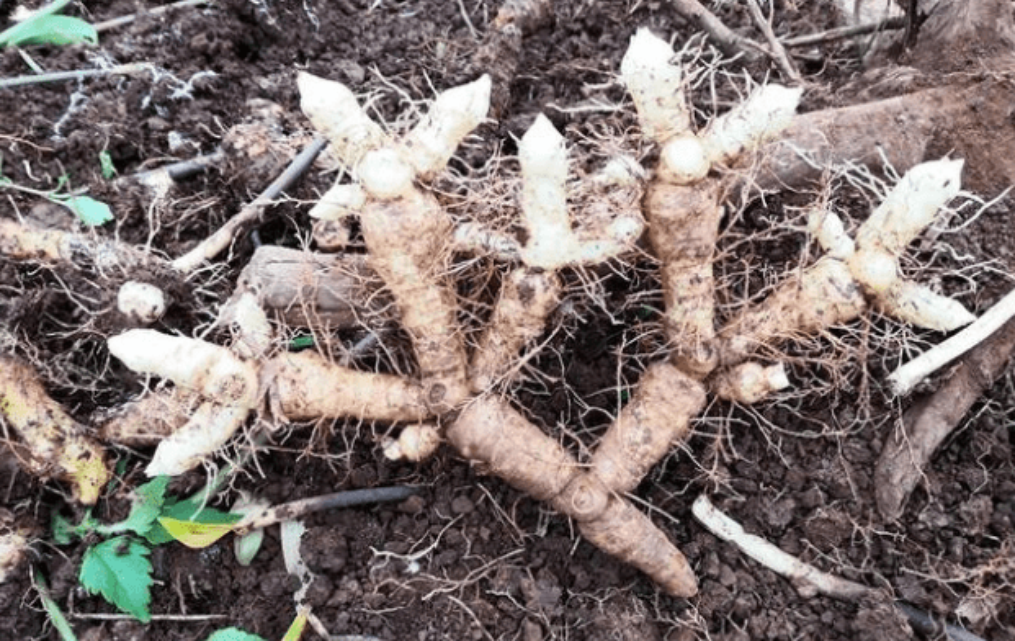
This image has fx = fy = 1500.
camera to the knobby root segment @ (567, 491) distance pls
45.7 centimeters

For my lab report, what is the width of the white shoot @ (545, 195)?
1.3 centimeters

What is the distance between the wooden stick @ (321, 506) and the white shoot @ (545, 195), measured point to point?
12.4 centimeters

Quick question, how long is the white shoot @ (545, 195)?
4.3 centimeters

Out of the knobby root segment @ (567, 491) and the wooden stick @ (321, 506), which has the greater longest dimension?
the knobby root segment

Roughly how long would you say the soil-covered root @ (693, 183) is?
9.6 centimeters

